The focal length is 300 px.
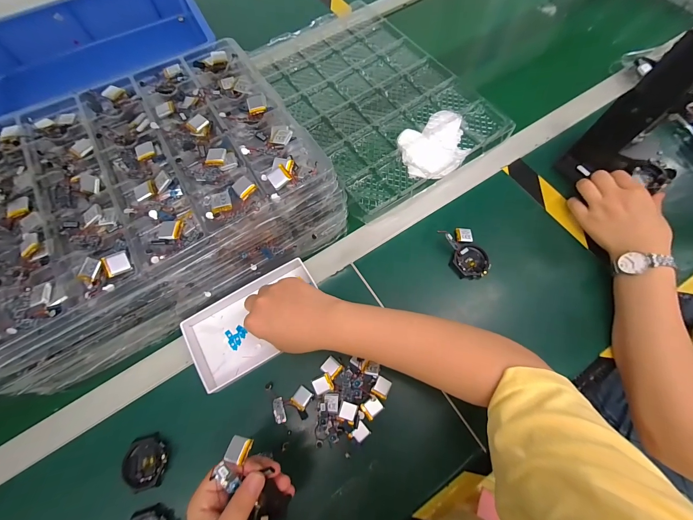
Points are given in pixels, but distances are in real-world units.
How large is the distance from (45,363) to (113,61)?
68.2cm

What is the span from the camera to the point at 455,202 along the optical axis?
1.545 feet

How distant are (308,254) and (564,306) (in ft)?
1.176

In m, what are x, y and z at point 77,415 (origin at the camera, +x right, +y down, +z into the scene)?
(-0.335, 0.193, 0.371)

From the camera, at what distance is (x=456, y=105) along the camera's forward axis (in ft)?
1.734

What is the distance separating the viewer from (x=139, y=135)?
36.3cm

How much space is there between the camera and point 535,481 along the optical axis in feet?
0.687

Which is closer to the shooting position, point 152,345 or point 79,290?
point 79,290

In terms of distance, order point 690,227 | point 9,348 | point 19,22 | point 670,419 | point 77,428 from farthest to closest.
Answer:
point 19,22
point 690,227
point 77,428
point 670,419
point 9,348

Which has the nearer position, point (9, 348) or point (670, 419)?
point (9, 348)

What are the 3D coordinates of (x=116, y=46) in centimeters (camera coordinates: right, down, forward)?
(-49.8, -46.3, 64.7)

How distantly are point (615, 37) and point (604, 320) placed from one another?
0.764 meters

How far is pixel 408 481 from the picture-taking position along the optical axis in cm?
37.3

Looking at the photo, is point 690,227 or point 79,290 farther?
point 690,227

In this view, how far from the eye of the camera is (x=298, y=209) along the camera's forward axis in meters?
0.347

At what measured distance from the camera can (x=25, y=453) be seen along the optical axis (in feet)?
1.182

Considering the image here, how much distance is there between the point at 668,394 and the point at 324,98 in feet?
2.051

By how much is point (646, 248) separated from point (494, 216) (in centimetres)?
18.0

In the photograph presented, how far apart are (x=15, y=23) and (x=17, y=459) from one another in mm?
769

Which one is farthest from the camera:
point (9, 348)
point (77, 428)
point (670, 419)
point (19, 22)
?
point (19, 22)

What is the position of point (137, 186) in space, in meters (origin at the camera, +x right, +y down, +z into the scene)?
(-0.241, -0.085, 0.344)

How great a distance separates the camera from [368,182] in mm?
474

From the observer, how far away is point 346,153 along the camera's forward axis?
49.8 centimetres
